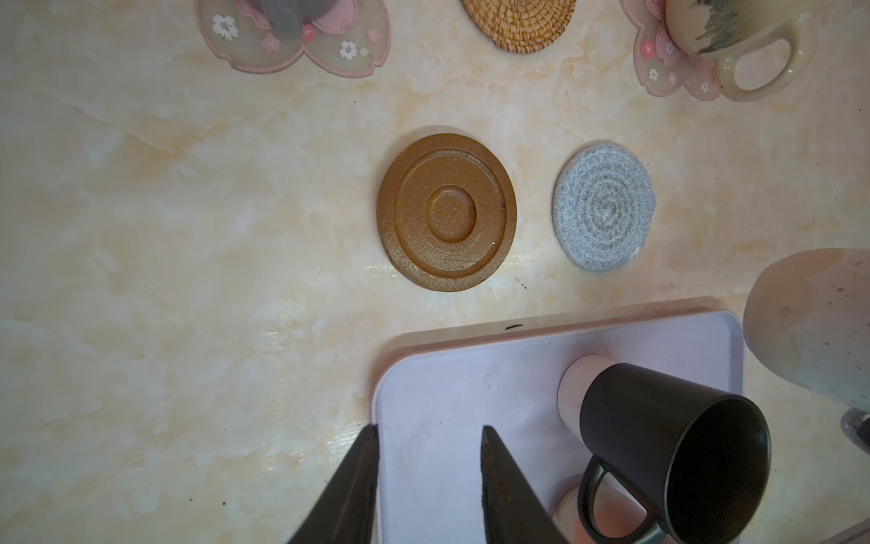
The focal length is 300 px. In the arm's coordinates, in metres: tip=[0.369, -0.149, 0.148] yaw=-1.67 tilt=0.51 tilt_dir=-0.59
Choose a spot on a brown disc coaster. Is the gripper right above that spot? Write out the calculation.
Brown disc coaster: at (447, 212)
Spot straight below the gripper: (378, 335)
Error right in the picture ≈ 0.051 m
Error up in the picture ≈ 0.086 m
Picture right, in the arm's axes = (cos(yaw), sin(yaw)) = (cos(-1.67), sin(-1.67)) = (-0.099, -0.995)
Picture up, in the arm's axes = (-sin(yaw), cos(yaw)) = (0.995, -0.099)
Move = error right · picture right + error up · picture up = 0.051 · (-0.099, -0.995) + 0.086 · (0.995, -0.099) = (0.081, -0.059) m
Target = tip + move = (0.369, -0.149) + (0.081, -0.059) = (0.450, -0.208) m
Length of the move = √(0.081² + (-0.059)²) = 0.100 m
Lined up (within 0.02 m)? 0.100 ≥ 0.02, so no
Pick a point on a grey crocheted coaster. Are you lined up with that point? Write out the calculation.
Grey crocheted coaster: at (603, 207)
Spot straight below the gripper: (378, 335)
Error right in the picture ≈ 0.196 m
Error up in the picture ≈ 0.095 m
Picture right, in the arm's axes = (cos(yaw), sin(yaw)) = (cos(-1.67), sin(-1.67)) = (-0.099, -0.995)
Picture up, in the arm's axes = (-sin(yaw), cos(yaw)) = (0.995, -0.099)
Move = error right · picture right + error up · picture up = 0.196 · (-0.099, -0.995) + 0.095 · (0.995, -0.099) = (0.075, -0.204) m
Target = tip + move = (0.369, -0.149) + (0.075, -0.204) = (0.444, -0.353) m
Length of the move = √(0.075² + (-0.204)²) = 0.217 m
Lined up (within 0.02 m)? 0.217 ≥ 0.02, so no
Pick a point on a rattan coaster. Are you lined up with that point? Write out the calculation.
Rattan coaster: at (518, 23)
Spot straight below the gripper: (378, 335)
Error right in the picture ≈ 0.108 m
Error up in the picture ≈ 0.226 m
Picture right, in the arm's axes = (cos(yaw), sin(yaw)) = (cos(-1.67), sin(-1.67)) = (-0.099, -0.995)
Picture up, in the arm's axes = (-sin(yaw), cos(yaw)) = (0.995, -0.099)
Move = error right · picture right + error up · picture up = 0.108 · (-0.099, -0.995) + 0.226 · (0.995, -0.099) = (0.214, -0.130) m
Target = tip + move = (0.369, -0.149) + (0.214, -0.130) = (0.583, -0.279) m
Length of the move = √(0.214² + (-0.130)²) = 0.250 m
Lined up (within 0.02 m)? 0.250 ≥ 0.02, so no
